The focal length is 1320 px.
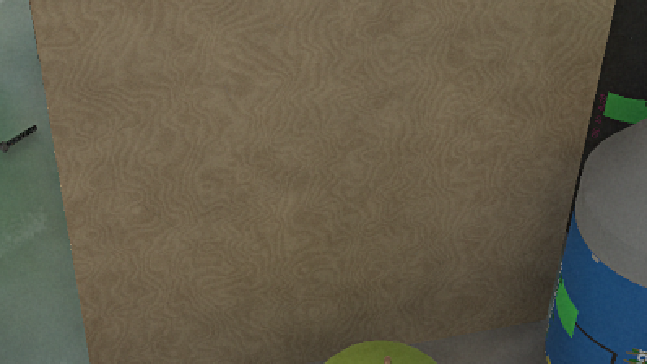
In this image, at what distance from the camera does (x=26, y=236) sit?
0.60 m

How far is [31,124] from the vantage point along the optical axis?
2.133 feet

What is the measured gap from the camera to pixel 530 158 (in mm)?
497

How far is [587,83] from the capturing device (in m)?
0.48

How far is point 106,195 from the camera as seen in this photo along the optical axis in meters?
0.45

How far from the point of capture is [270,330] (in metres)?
0.53

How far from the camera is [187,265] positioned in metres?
0.49

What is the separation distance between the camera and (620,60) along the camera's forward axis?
0.53 metres

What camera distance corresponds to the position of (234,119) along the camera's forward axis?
0.45m
